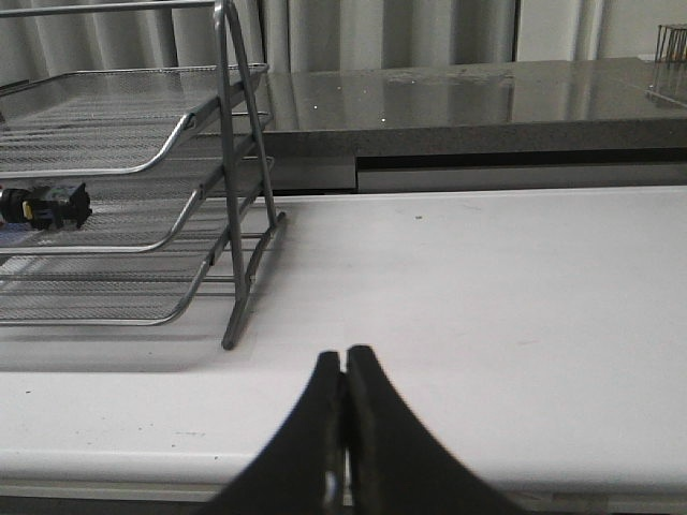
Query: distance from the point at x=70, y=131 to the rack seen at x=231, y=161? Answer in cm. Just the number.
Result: 16.7
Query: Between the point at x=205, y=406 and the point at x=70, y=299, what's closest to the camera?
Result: point at x=205, y=406
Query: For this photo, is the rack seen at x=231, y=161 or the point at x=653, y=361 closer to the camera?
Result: point at x=653, y=361
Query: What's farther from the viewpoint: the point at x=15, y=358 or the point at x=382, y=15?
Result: point at x=382, y=15
